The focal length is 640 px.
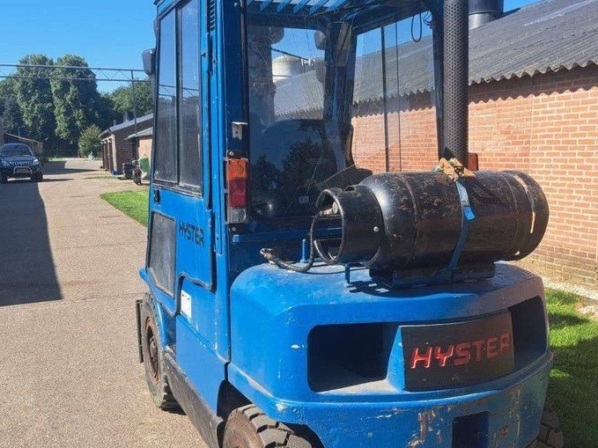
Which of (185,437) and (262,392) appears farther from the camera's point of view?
(185,437)

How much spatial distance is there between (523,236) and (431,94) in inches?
47.2

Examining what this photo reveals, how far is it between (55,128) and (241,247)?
81590 millimetres

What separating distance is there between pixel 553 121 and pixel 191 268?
645 cm

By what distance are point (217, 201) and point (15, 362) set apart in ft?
13.2

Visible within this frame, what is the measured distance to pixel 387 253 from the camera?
241cm

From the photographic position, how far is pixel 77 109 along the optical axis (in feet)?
254

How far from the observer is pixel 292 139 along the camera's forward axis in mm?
3222

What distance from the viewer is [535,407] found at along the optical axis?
280cm

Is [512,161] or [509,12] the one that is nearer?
[512,161]

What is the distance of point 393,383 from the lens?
97.6 inches

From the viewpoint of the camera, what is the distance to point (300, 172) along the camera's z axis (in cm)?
322

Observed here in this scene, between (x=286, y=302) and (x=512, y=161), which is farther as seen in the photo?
(x=512, y=161)

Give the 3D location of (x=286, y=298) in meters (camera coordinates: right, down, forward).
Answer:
(-0.05, 0.29, 2.52)

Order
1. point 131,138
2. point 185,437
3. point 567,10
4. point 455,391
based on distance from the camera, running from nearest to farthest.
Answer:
point 455,391 < point 185,437 < point 567,10 < point 131,138

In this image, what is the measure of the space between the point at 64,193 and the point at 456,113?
1041 inches

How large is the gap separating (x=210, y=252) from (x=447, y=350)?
1266mm

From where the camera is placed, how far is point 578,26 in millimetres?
10028

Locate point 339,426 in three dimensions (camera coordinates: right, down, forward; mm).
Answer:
(156, 782, 2441)

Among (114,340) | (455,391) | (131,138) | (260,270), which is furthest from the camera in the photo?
(131,138)

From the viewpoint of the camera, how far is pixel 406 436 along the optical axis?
2.44 meters

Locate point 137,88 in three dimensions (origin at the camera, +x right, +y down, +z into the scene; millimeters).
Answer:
(-18011, -15111, 73666)

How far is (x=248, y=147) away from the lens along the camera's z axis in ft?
10.0
